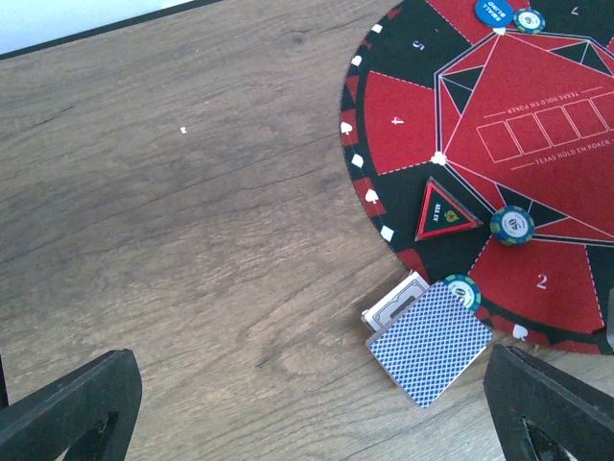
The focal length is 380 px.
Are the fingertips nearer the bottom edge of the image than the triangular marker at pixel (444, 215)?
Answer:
Yes.
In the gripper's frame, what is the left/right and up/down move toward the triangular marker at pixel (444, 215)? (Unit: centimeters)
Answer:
In the gripper frame, pointing the fingers straight at the triangular marker at pixel (444, 215) calls for a shift of 13.3 cm to the right and 7.0 cm down.
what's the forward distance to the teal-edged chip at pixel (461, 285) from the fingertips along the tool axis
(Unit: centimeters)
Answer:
The teal-edged chip at pixel (461, 285): 22.9 cm.
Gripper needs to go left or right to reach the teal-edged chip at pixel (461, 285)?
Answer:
Right.
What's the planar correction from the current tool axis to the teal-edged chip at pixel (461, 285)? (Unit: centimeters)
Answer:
In the gripper frame, pointing the fingers straight at the teal-edged chip at pixel (461, 285) calls for a shift of 14.2 cm to the right and 12.2 cm down.
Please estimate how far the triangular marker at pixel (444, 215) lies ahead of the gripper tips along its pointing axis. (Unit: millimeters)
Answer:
Roughly 277 mm.
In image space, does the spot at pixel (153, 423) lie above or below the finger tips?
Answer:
The spot at pixel (153, 423) appears below the finger tips in the image.
